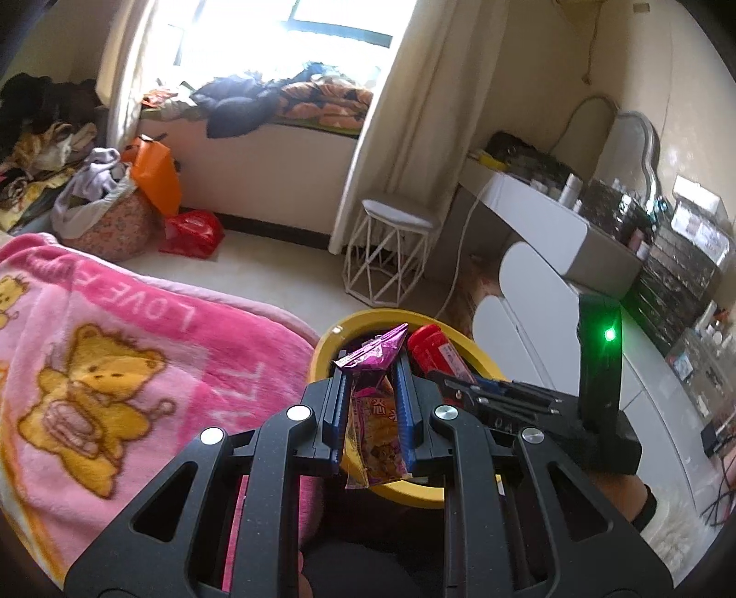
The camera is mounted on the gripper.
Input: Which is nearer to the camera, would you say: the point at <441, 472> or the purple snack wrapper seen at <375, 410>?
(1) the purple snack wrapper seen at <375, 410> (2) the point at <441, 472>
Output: 2
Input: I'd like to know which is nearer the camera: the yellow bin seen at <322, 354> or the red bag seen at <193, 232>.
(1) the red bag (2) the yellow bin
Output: 2
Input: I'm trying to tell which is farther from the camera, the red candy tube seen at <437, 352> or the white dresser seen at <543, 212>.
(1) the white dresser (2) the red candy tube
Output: 1
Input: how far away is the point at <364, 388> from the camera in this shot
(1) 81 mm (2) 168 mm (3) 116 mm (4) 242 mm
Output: 3
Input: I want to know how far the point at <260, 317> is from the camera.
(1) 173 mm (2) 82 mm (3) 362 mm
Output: 3
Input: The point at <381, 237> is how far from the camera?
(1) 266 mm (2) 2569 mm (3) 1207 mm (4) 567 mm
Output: 3
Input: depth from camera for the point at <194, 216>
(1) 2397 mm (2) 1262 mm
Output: 2
